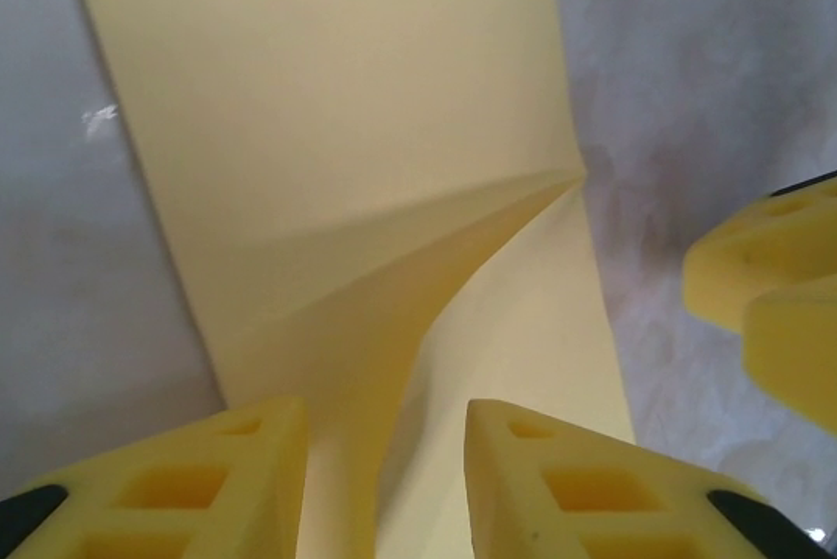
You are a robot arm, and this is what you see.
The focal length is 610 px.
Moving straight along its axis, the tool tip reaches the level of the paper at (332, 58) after 1.6 in.
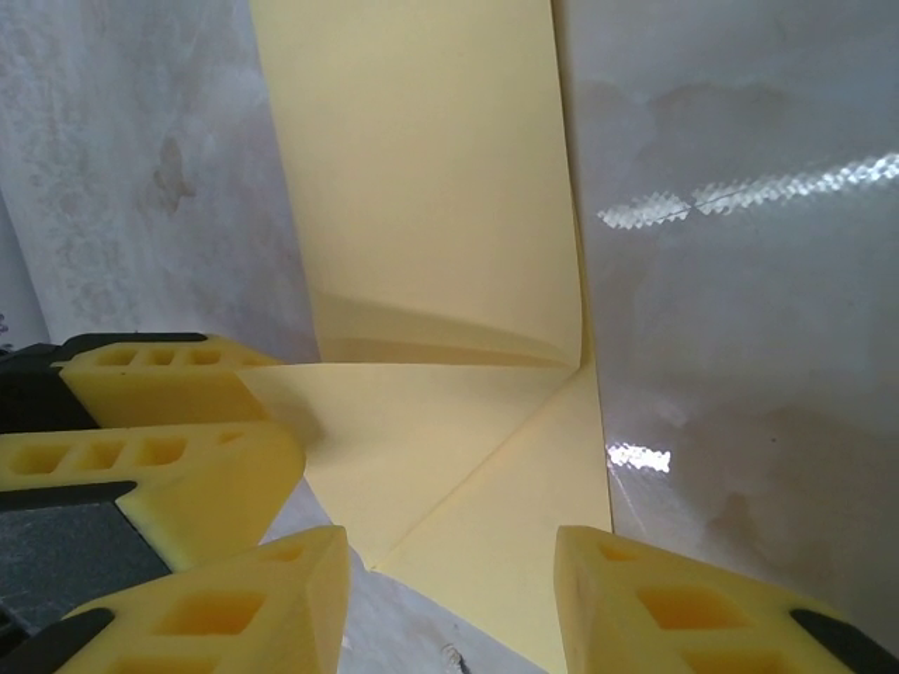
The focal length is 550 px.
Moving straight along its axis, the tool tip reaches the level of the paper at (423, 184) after 2.2 in.
